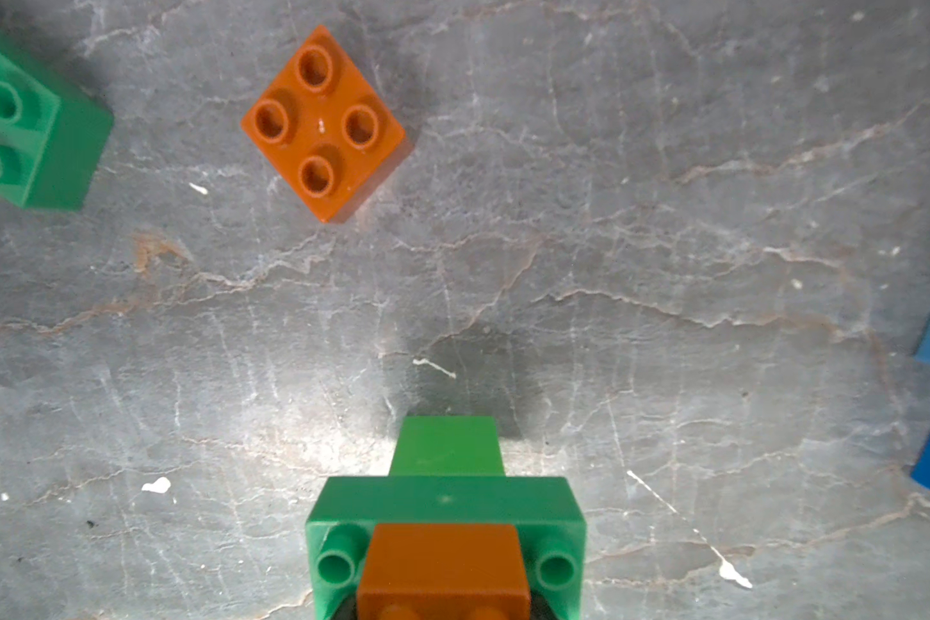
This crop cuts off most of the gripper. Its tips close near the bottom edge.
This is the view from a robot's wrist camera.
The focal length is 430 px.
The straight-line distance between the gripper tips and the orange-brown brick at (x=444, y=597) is 1.9cm.
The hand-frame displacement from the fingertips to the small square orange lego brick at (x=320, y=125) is 3.3cm to the left, 9.1cm up and 6.2cm forward.
